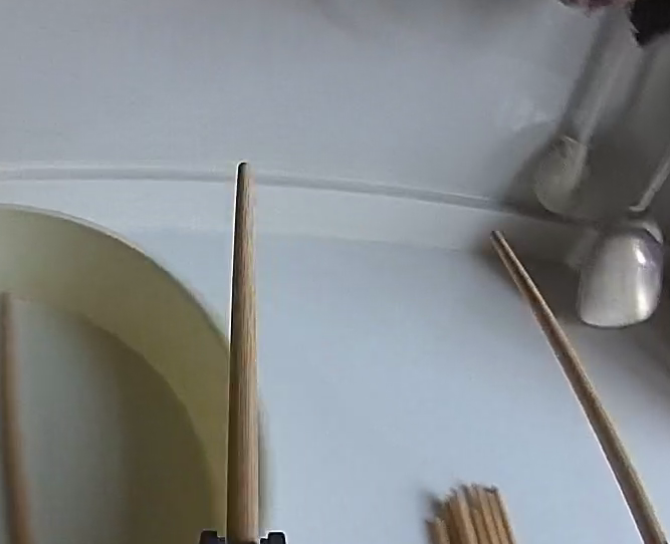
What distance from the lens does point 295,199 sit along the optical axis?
43.4 cm

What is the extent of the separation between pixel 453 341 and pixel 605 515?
15.2 centimetres

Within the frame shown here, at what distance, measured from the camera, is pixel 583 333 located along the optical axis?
0.459 meters

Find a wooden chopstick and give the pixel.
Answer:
(244, 368)

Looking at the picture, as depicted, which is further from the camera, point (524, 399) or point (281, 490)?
point (524, 399)

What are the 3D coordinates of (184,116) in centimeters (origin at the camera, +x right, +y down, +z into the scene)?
(-9.3, -10.3, 38.2)

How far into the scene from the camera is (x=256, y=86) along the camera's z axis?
1.252 feet

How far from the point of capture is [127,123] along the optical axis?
0.376 metres

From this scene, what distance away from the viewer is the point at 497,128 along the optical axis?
0.442m

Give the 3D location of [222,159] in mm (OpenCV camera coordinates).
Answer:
(-74, -78, 410)

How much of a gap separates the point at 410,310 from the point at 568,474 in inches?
5.95

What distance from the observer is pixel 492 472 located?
13.13 inches

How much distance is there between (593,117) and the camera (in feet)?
1.422

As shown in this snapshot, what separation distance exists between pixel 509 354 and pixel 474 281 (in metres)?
0.073

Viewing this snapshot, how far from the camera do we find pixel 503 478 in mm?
333

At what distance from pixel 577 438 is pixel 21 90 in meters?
0.415

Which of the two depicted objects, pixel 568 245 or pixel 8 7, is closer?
pixel 8 7

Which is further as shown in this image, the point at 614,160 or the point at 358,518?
the point at 614,160
